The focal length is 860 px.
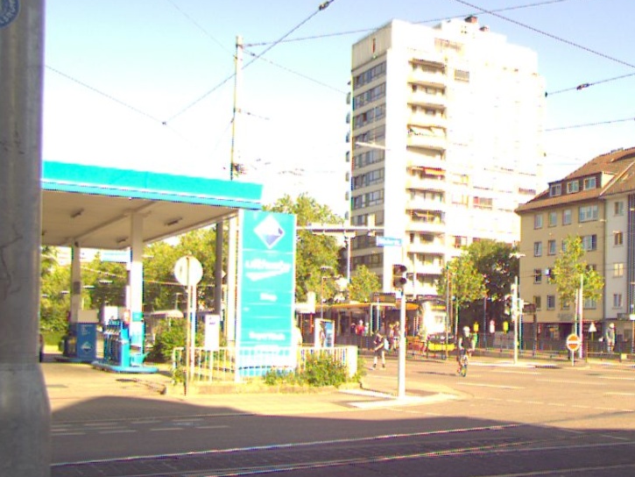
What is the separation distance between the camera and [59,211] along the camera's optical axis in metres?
28.8

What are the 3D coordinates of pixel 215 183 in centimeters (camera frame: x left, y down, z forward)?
(276, -139, 2411)

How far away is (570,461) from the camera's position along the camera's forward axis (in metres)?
8.62

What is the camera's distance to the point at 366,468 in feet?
26.5

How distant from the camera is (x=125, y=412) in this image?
577 inches

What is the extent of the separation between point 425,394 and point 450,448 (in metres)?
9.05

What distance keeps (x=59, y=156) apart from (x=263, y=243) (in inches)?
237

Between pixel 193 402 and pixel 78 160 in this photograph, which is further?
pixel 78 160

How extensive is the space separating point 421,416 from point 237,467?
18.2 feet

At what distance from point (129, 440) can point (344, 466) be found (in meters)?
3.24

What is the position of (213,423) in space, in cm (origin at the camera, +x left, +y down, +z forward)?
(147, 255, 1227)

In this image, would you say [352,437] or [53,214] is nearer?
[352,437]

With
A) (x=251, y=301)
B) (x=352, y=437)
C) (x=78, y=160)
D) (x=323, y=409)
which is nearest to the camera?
(x=352, y=437)

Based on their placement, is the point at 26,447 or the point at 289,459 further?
the point at 26,447

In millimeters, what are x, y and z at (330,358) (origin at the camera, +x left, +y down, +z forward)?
(-312, 2660, 19687)

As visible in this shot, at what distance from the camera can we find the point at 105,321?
2764 cm

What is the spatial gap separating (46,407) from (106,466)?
23.2ft

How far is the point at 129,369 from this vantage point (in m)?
23.9

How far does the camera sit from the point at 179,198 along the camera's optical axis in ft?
81.8

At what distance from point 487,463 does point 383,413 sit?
567 cm

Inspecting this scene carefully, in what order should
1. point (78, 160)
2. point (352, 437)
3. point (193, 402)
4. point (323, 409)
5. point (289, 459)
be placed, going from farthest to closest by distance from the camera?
point (78, 160), point (193, 402), point (323, 409), point (352, 437), point (289, 459)

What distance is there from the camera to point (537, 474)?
7.66 meters

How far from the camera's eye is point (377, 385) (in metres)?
19.9
